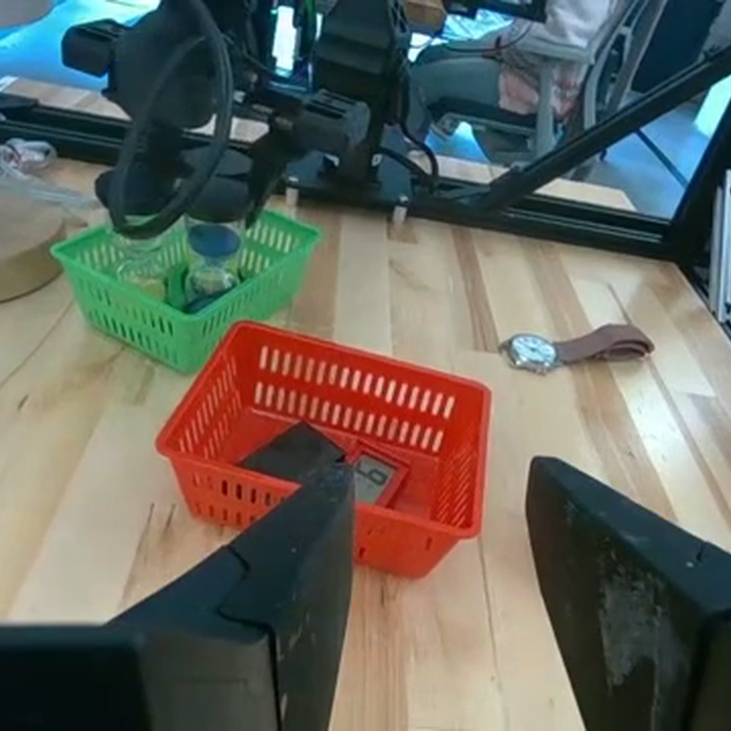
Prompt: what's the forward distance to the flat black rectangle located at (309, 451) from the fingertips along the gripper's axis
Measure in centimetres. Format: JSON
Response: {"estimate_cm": 23.1}

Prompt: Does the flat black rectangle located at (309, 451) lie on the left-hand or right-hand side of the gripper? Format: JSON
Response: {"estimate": "left"}

